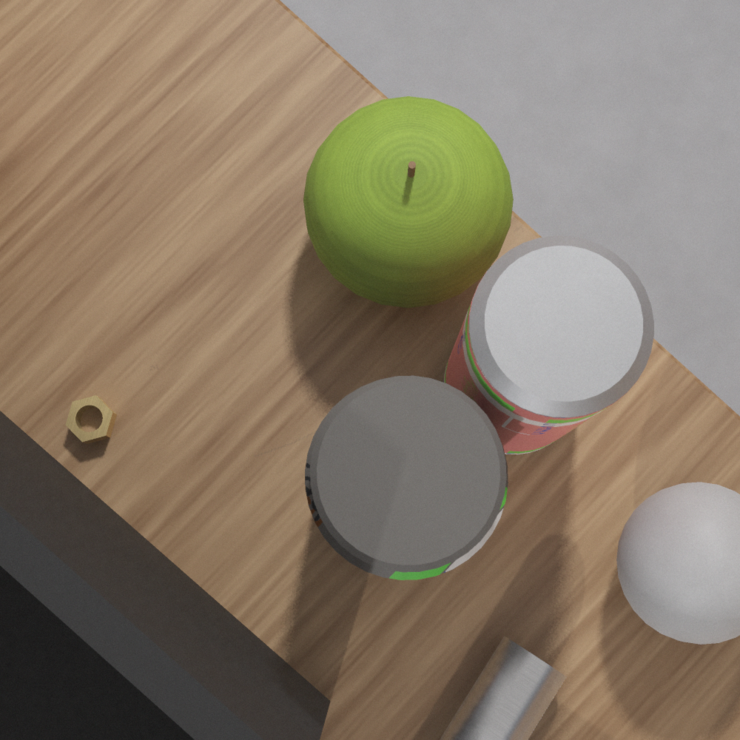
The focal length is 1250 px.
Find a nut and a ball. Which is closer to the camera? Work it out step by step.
Nut: pixel (78, 414), depth ≈ 47.9 cm
Ball: pixel (684, 562), depth ≈ 42.2 cm
Comparison: 42.2 < 47.9
Answer: ball
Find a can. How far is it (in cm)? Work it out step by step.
Position in the image: (551, 339)
Edges: (490, 268), (607, 407)
Span in the image = sqrt((607 - 490)^2 + (407 - 268)^2) = 182 px
True span ≈ 5.2 cm
Distance = focal length * true span / span in the image = 1250 * 5.2 / 182 = 35.7 cm
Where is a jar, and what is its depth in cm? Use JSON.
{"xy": [406, 477], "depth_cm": 35.5}
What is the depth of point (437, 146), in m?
0.43
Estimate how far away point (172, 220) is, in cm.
49.7
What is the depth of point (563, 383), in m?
0.35
